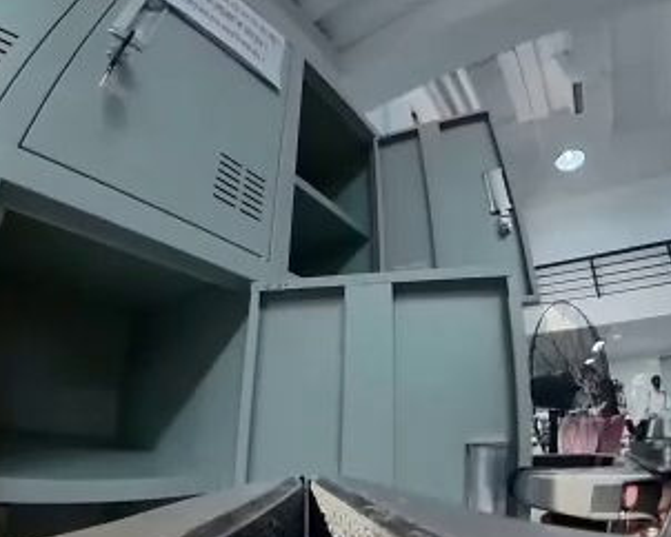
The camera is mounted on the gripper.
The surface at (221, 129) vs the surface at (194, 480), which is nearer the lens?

surface at (194, 480)

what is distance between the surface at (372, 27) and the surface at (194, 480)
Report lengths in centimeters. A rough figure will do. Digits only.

188

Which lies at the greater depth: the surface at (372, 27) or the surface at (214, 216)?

surface at (372, 27)

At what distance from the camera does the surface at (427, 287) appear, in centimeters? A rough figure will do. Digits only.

31

